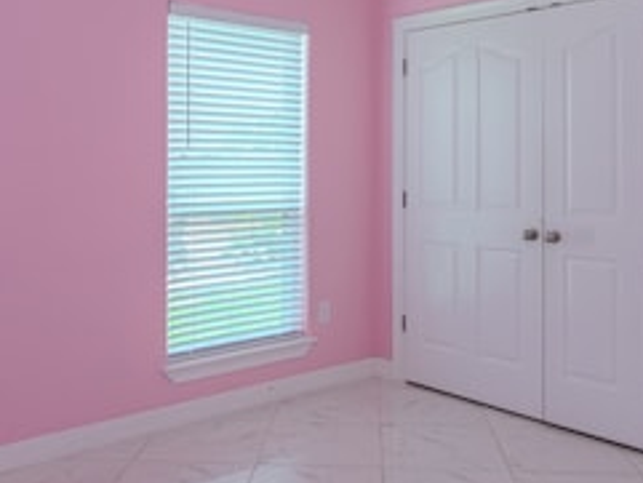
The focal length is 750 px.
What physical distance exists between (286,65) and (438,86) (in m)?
0.87

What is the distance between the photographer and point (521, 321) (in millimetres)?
3889

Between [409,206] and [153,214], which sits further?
[409,206]

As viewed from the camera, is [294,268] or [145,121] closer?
[145,121]

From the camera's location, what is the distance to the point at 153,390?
12.3ft

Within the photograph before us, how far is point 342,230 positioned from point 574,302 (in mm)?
1411

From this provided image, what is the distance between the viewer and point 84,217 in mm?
3441

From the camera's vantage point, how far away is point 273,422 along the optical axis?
387cm

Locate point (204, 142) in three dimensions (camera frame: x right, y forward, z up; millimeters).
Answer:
(-597, 3825, 515)

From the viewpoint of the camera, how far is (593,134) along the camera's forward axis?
11.4 ft

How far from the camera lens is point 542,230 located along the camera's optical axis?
3736mm

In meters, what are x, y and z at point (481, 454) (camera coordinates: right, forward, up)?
(0.72, 3.43, -0.94)

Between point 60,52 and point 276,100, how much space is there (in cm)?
122

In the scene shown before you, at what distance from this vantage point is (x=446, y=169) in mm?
4183

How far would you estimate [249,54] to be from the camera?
13.0ft

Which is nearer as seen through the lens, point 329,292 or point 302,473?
point 302,473

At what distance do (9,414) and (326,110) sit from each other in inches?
88.6

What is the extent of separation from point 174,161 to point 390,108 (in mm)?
1415

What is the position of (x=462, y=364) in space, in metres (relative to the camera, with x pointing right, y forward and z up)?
(0.78, 4.20, -0.66)

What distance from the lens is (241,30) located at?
3.93 m

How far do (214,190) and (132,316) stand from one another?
752 mm
